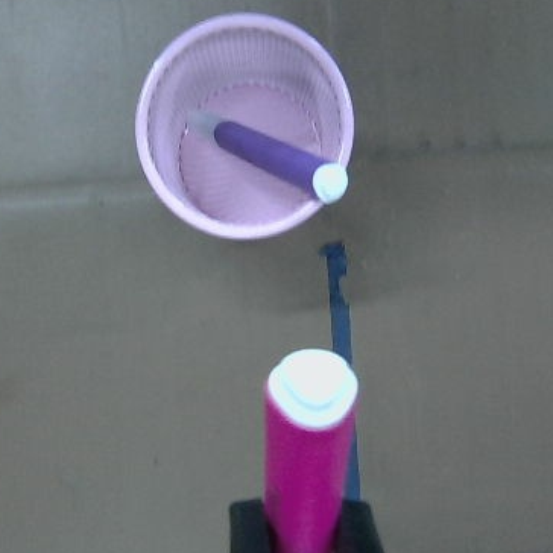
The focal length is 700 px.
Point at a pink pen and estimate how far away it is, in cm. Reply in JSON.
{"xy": [310, 392], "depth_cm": 12.2}
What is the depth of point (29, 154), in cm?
39.1
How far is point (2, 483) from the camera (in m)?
0.40
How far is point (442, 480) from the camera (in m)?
0.40
